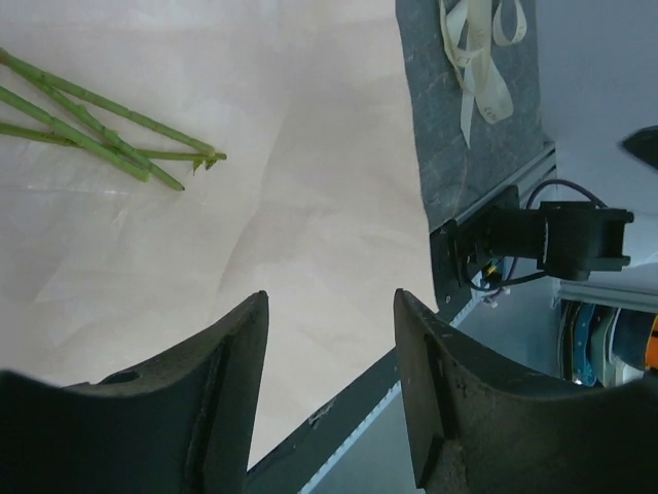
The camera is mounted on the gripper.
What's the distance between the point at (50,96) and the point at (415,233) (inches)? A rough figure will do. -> 13 inches
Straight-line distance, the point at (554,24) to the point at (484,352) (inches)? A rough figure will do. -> 29 inches
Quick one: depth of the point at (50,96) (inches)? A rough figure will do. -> 7 inches
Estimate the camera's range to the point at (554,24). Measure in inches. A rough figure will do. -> 25 inches
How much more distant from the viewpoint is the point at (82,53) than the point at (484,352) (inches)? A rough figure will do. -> 4 inches
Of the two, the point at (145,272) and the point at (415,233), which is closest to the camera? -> the point at (145,272)
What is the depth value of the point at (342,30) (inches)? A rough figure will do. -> 13 inches
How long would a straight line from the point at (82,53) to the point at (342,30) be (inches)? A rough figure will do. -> 8 inches
